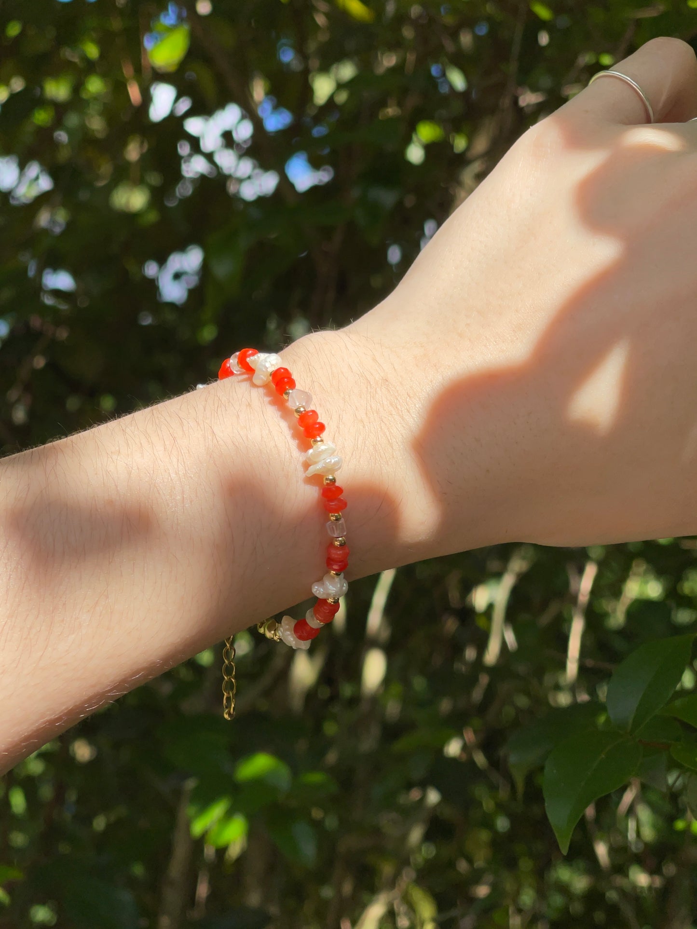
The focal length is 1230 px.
**Question:** Find the true width of the gold extension chain seen at (228, 678). Answer in inches.
**Answer:** 0.1 in.

**Question:** Which would measure longer end to end, the beaded bracelet seen at (332, 504) or the silver ring seen at (631, 86)?
**Answer:** The beaded bracelet.

**Question:** How far is the silver ring seen at (631, 86) from where the picture was taken in inches?
**Answer:** 11.7 in.

